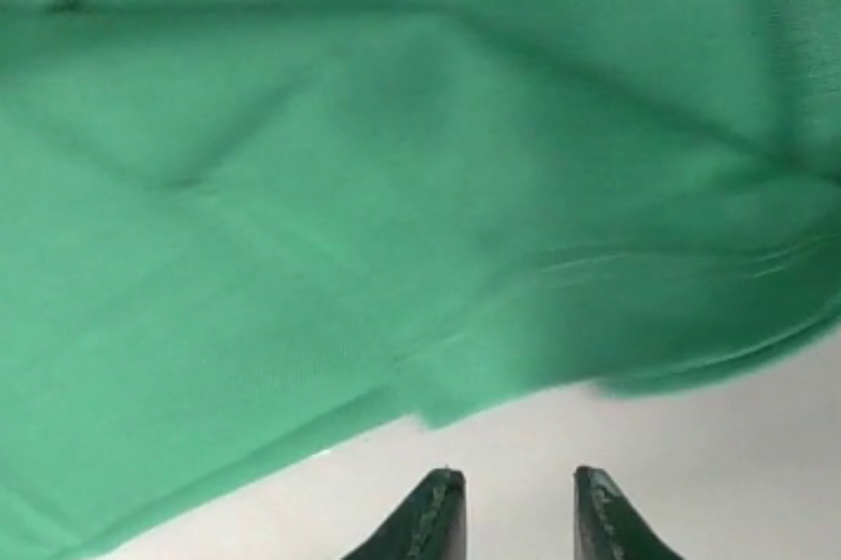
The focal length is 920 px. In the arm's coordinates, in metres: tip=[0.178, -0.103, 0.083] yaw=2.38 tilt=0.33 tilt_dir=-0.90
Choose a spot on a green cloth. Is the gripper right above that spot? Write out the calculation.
Green cloth: at (195, 151)
Spot straight below the gripper: (625, 238)
Offset right in the picture ≈ -0.098 m
Offset up in the picture ≈ 0.007 m
Picture right, in the arm's axes = (cos(yaw), sin(yaw)) = (cos(2.38), sin(2.38)) = (-0.724, 0.690)
Picture up, in the arm's axes = (-sin(yaw), cos(yaw)) = (-0.690, -0.724)
Move = offset right × picture right + offset up × picture up = -0.098 × (-0.724, 0.690) + 0.007 × (-0.690, -0.724) = (0.066, -0.073) m
New position = tip + move = (0.178, -0.103) + (0.066, -0.073) = (0.244, -0.176) m
Length of the move = √(0.066² + (-0.073)²) = 0.098 m
Lined up (within 0.02 m)? 0.098 ≥ 0.02, so no
